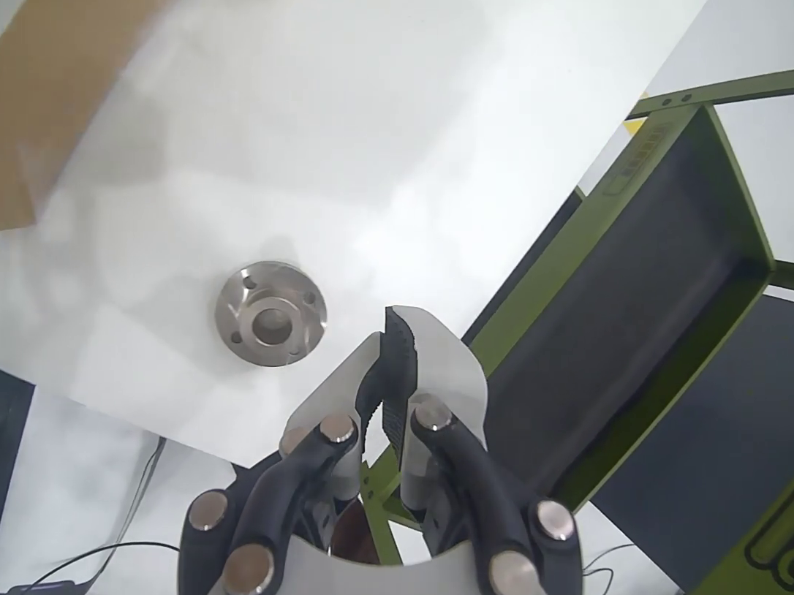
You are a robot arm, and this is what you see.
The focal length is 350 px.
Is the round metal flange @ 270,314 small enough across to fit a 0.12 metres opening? Yes.
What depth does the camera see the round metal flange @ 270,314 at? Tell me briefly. Maybe 0.177 metres.
